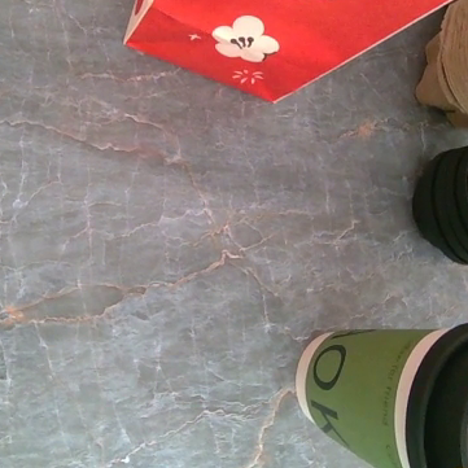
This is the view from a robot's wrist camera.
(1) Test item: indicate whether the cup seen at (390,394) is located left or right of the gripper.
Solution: Right
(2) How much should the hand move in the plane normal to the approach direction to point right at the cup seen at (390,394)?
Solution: Right: 75 mm, down: 131 mm
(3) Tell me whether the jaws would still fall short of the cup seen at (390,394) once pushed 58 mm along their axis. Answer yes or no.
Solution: Yes
